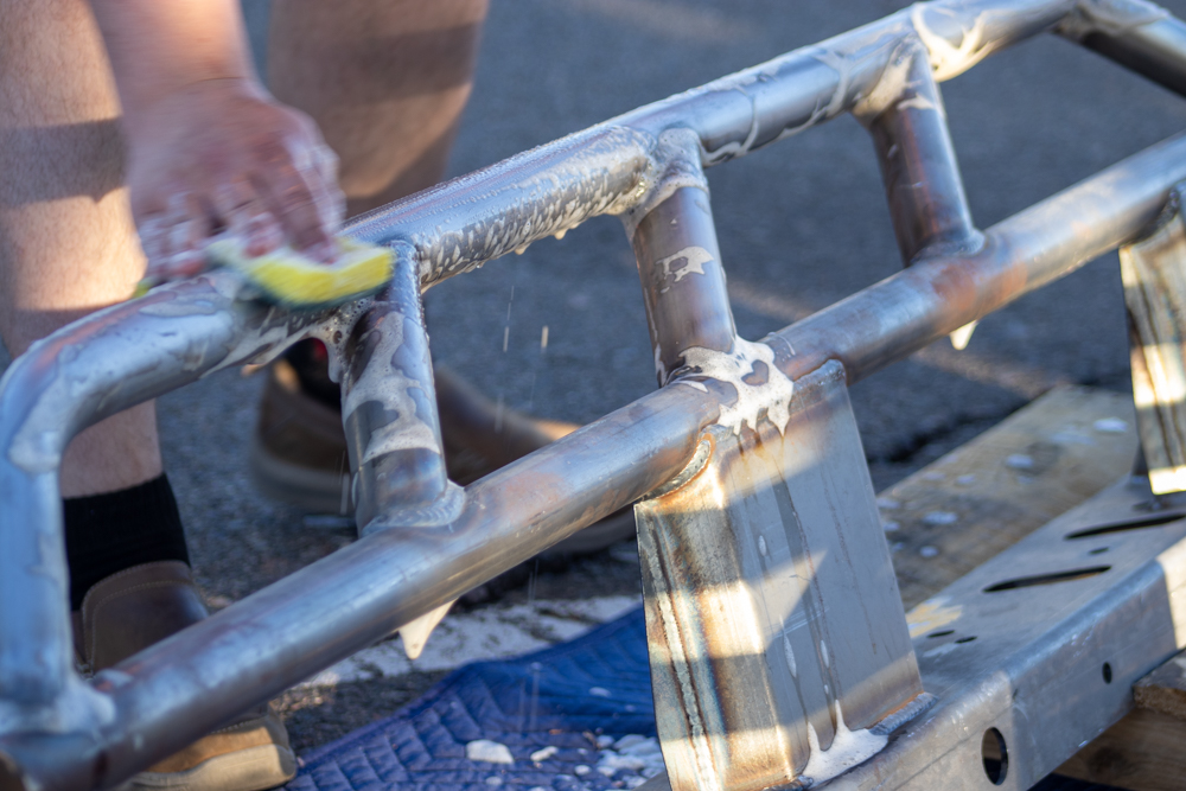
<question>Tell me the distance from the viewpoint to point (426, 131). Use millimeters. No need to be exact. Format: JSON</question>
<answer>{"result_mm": 1525}</answer>
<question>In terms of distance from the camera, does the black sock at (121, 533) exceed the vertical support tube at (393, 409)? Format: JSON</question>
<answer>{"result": true}</answer>
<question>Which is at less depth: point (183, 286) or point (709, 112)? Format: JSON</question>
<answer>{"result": "point (183, 286)"}</answer>
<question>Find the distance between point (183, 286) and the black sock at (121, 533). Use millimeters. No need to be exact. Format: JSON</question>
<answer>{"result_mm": 384}</answer>
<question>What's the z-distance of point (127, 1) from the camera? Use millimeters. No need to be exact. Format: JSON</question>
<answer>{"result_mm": 903}</answer>
